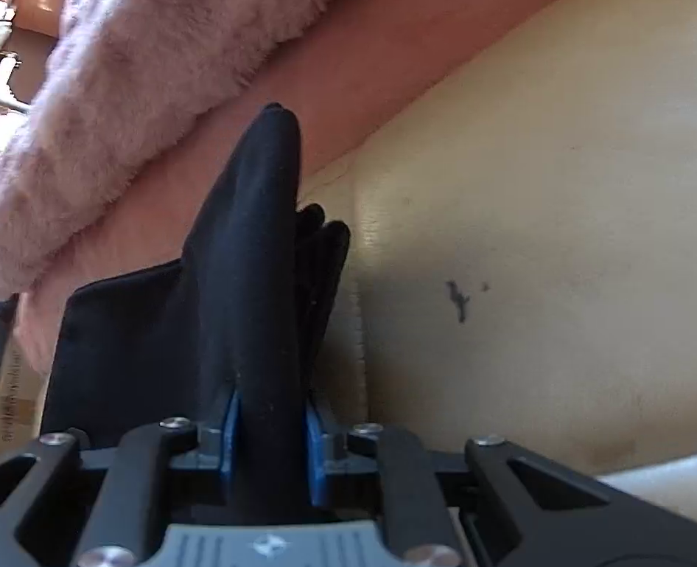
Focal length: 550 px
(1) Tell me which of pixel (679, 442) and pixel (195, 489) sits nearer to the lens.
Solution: pixel (195, 489)
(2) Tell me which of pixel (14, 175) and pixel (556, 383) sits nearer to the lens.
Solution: pixel (556, 383)
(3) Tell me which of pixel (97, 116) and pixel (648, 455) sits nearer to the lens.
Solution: pixel (648, 455)
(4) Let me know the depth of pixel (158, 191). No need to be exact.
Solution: about 0.33 meters
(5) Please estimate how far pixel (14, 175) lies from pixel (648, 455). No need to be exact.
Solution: about 0.43 meters
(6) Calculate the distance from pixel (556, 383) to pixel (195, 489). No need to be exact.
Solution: about 0.09 meters
